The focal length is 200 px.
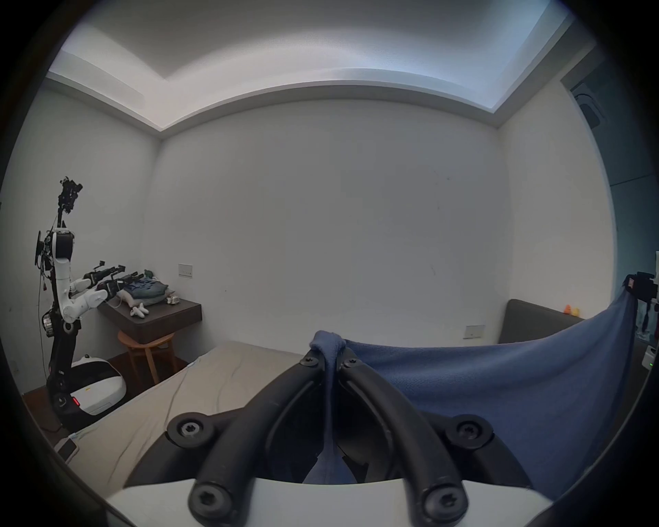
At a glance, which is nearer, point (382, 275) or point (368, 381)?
point (368, 381)

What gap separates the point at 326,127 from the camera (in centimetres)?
111.1

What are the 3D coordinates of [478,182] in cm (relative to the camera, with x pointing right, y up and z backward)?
(101.7, 56.3, -100.5)

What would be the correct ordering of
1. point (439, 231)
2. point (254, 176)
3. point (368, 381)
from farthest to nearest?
point (254, 176) > point (439, 231) > point (368, 381)

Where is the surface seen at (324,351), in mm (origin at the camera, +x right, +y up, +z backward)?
(-3, -49, -102)

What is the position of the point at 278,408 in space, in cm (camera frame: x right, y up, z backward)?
(-1.8, -5.2, -5.6)

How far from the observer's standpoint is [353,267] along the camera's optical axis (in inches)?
44.63

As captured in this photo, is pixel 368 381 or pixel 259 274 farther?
pixel 259 274

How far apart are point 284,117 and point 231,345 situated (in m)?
1.67

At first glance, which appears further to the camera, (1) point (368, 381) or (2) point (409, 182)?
(2) point (409, 182)

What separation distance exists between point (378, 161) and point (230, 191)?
40.05 inches

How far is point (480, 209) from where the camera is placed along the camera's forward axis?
3.327ft

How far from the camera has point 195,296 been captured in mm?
1282

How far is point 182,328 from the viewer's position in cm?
107.5

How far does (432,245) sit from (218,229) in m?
1.42

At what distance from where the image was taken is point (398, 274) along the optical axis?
1104 mm

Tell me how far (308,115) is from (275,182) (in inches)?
22.23

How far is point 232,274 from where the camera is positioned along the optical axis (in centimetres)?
122.9

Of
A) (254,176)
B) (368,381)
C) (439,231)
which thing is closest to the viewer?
(368,381)

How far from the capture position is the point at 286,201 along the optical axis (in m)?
1.16

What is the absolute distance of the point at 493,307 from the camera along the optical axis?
1017mm

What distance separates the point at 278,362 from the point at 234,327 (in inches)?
16.94

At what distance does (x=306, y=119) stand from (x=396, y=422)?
5.009 ft
